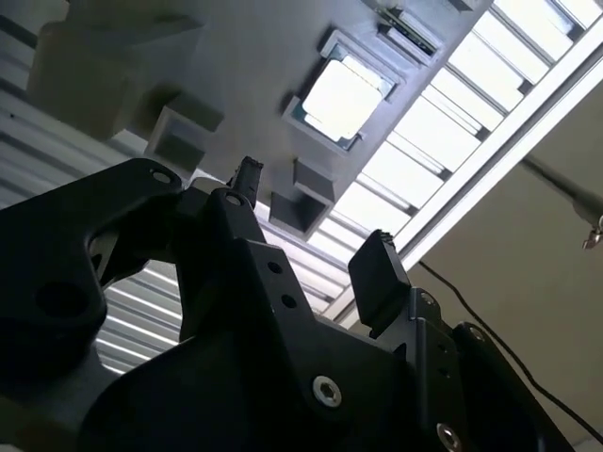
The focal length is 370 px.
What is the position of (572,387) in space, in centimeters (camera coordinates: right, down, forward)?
(132.0, 78.9, 179.2)

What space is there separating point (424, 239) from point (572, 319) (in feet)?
5.258

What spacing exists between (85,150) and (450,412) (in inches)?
11.78

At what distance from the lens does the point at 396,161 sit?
11.39 inches

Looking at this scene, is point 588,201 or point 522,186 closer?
point 588,201

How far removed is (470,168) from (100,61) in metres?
0.265

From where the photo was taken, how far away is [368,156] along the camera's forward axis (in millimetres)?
281

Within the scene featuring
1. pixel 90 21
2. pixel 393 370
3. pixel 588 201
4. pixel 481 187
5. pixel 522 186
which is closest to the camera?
pixel 393 370

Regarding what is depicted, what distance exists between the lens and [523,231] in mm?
1286

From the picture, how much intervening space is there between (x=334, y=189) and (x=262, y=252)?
212mm

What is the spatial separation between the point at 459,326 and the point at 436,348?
2.7cm

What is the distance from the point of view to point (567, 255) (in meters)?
1.343

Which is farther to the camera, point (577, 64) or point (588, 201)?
point (588, 201)

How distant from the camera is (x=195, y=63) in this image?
9.61 inches

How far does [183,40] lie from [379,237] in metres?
0.152

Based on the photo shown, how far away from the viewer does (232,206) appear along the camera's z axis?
0.343ft

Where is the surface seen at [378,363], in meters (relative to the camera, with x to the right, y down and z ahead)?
(0.018, 0.031, 0.084)

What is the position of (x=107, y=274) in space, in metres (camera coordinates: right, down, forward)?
(-0.046, 0.012, 0.088)

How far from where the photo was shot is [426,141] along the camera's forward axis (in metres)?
0.281

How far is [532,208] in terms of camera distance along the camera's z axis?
1238 millimetres

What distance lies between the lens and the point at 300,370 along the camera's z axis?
63 millimetres

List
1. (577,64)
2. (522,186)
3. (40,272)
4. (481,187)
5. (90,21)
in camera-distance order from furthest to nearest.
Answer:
(522,186) → (481,187) → (577,64) → (90,21) → (40,272)

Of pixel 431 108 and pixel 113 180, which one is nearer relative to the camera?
pixel 113 180
